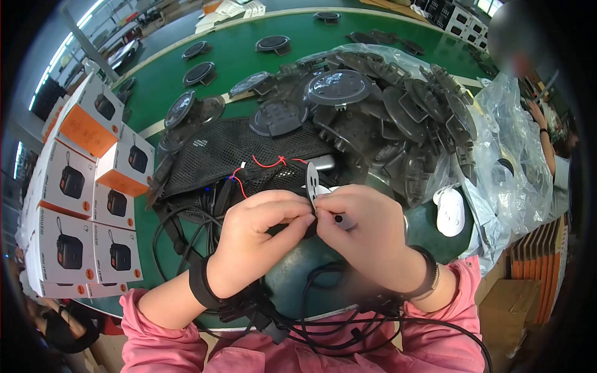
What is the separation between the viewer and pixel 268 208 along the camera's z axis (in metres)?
0.161

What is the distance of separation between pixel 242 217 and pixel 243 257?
0.113 feet

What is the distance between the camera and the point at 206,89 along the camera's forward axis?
0.366 meters

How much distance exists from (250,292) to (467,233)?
384 mm

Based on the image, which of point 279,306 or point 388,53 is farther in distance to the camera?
point 388,53

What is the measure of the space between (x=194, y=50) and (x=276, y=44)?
0.855 ft

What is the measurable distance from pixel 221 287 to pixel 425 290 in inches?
9.05

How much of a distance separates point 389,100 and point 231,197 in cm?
24.8

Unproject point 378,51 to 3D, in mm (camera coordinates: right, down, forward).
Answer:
(185, -295, 296)

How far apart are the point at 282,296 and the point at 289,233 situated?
128 mm

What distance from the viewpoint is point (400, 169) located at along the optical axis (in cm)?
23.7

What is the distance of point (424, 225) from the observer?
25.4 centimetres

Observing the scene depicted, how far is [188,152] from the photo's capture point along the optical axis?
0.251 meters

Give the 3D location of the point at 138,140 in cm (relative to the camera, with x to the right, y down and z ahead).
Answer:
(-28.6, -9.3, 26.5)

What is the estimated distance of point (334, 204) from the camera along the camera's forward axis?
6.63 inches

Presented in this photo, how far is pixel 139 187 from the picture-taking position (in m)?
0.267

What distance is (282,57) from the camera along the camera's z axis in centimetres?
43.6

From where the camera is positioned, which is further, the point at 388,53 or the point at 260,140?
the point at 388,53

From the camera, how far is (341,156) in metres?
0.244

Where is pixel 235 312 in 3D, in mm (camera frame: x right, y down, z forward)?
(-69, 150, 193)
